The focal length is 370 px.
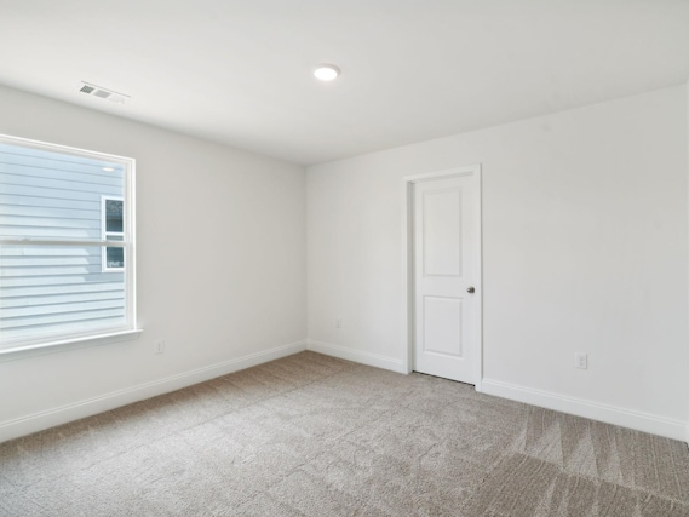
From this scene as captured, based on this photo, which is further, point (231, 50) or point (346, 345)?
point (346, 345)

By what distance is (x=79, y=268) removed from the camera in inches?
119

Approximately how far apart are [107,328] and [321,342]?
239cm

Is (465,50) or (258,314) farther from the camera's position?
(258,314)

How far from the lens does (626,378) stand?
2.68 meters

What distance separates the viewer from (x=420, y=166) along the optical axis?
3.81 meters

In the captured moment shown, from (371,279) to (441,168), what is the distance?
1441mm

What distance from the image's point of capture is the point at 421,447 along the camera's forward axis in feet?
8.08

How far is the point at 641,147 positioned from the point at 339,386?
3147 millimetres

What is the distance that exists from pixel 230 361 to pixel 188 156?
2.16 m

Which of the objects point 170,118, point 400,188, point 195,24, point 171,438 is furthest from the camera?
point 400,188

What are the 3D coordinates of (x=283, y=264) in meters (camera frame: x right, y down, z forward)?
(-0.75, 0.08, 4.62)

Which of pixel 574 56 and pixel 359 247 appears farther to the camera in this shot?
pixel 359 247

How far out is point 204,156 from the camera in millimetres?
3769

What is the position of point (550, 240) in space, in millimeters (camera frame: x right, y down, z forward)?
(1700, -150, 3012)

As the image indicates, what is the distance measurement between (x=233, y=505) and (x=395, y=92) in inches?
108

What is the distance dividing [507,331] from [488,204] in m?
1.15

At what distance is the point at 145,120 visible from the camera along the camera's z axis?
3240 mm

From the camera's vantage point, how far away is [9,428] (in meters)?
2.61

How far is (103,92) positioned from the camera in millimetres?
2685

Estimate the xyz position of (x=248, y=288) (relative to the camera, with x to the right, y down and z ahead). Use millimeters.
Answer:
(-1079, 343, 4204)

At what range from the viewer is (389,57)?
7.20 ft

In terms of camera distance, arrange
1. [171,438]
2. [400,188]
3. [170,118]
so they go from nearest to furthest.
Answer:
[171,438] < [170,118] < [400,188]
